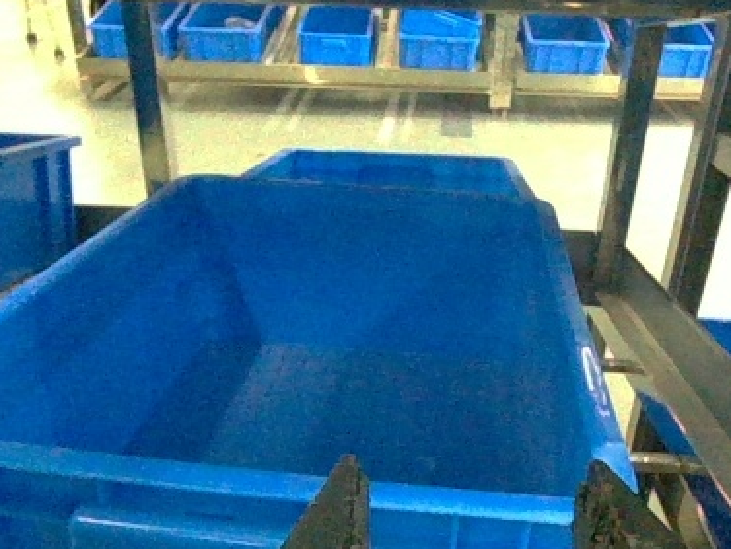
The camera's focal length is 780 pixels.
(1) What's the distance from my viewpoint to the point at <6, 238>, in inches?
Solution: Approx. 39.0 in.
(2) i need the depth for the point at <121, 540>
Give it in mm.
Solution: Approx. 298 mm.
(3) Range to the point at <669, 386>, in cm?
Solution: Approx. 80.4 cm.
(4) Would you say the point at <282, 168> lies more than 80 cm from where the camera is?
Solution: Yes.
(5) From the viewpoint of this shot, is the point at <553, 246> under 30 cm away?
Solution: No.
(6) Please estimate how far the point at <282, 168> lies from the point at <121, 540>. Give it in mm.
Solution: Approx. 776 mm.
